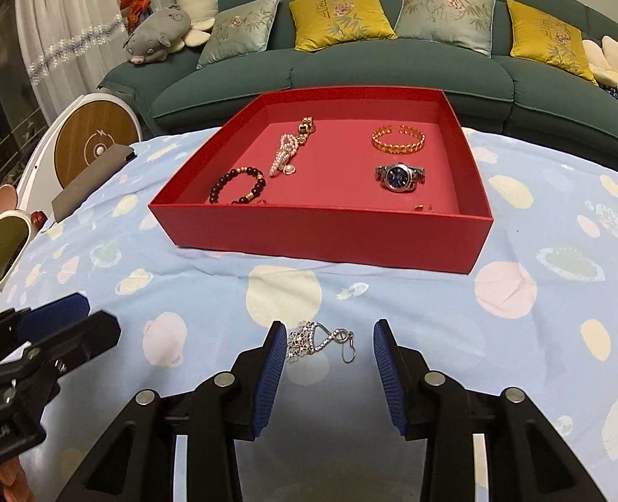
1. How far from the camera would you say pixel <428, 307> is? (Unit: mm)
149 mm.
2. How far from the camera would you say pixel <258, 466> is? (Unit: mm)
108 mm.
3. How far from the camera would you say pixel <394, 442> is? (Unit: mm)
106 mm.
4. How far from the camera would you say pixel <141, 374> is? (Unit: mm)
152 mm.
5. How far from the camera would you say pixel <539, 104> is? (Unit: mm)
503 mm.
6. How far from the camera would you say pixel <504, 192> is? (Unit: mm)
200 mm.
